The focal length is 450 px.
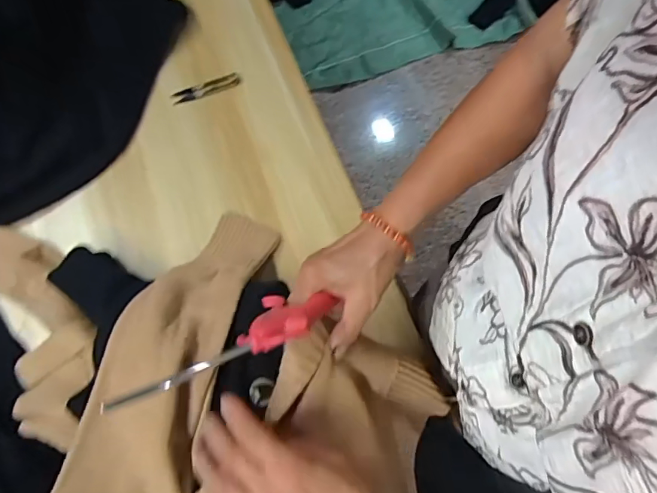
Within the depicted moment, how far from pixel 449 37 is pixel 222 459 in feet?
5.559

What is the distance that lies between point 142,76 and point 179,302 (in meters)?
0.379

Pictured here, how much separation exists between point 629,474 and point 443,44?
170.0cm

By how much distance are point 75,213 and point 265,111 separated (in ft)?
0.973

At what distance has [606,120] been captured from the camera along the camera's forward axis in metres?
0.216

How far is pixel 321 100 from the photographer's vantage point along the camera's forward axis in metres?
1.523

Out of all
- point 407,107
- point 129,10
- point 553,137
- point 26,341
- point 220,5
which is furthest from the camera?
point 407,107

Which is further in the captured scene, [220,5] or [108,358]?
[220,5]

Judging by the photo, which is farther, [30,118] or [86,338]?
[30,118]

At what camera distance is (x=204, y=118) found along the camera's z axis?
66.5 cm

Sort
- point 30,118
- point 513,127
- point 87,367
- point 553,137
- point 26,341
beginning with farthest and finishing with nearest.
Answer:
point 30,118, point 26,341, point 87,367, point 513,127, point 553,137

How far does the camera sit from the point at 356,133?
1.503m

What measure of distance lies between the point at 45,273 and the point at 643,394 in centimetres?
58.2

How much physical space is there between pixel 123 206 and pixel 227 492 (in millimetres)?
416

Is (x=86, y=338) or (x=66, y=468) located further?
(x=86, y=338)

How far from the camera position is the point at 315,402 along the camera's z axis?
1.257 ft

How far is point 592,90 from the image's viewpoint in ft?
0.741

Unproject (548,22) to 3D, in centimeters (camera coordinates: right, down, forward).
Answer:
(16.9, -17.2, 34.5)

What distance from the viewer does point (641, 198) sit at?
20.0 cm

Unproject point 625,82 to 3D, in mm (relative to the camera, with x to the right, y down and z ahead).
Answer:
(138, -76, 209)

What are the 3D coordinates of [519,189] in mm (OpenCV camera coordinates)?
(118, -35, 278)

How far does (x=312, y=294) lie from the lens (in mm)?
386

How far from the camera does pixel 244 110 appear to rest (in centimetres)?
67.6
